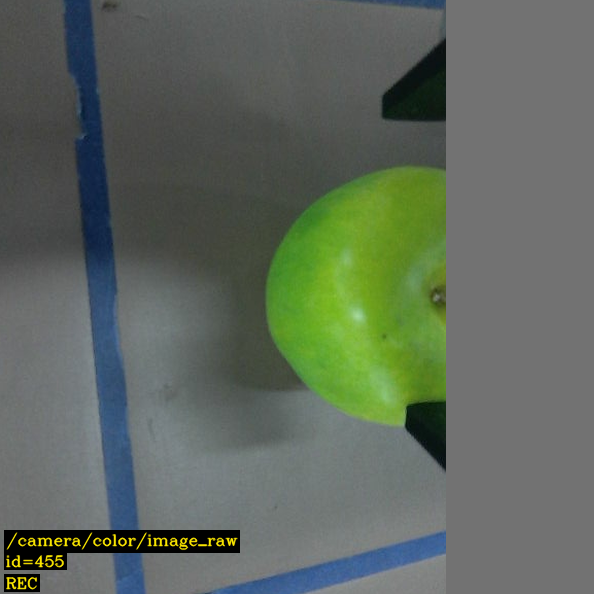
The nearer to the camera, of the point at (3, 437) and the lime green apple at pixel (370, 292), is the lime green apple at pixel (370, 292).
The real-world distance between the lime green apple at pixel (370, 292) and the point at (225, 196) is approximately 7.6 centimeters.
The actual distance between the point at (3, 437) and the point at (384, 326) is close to 12.7 centimeters.
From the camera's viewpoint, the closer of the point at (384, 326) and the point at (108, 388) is the point at (384, 326).
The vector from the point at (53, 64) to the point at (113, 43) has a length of 2.3 centimeters.
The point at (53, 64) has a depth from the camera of 16.8 centimeters.
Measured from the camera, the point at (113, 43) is 17.5 centimeters away.
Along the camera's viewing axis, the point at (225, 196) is 18.4 centimeters out.
